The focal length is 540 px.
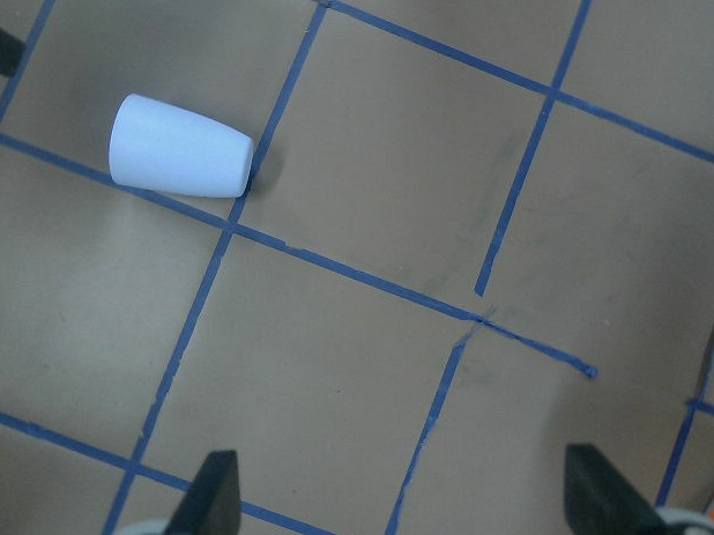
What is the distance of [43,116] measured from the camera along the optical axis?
50.4 cm

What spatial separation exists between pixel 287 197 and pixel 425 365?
0.685 ft

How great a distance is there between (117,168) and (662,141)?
515mm

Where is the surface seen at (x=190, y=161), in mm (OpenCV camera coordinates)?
(-139, -88, 446)

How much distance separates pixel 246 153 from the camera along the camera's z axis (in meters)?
0.46

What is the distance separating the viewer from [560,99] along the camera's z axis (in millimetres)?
532

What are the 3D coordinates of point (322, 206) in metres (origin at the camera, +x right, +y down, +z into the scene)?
(-0.033, -0.059, 0.515)

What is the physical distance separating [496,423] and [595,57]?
0.38m

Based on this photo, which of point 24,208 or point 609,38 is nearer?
point 24,208

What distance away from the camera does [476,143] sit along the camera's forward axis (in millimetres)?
525

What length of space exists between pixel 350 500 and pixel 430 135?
0.36 meters

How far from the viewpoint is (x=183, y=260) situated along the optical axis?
505 mm

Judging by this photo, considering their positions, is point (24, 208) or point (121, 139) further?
point (24, 208)

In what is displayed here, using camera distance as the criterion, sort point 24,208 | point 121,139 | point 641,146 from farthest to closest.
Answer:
1. point 641,146
2. point 24,208
3. point 121,139

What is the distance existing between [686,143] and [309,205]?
1.260ft

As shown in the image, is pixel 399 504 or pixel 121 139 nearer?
pixel 121 139

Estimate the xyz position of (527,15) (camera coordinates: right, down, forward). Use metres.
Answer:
(0.170, -0.252, 0.534)

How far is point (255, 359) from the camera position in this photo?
50.4cm

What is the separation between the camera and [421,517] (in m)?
0.51

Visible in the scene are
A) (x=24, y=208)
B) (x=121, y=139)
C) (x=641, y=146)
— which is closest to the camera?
(x=121, y=139)

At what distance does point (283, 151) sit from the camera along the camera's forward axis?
1.690 ft

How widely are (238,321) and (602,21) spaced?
469 mm

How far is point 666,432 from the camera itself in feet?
1.72
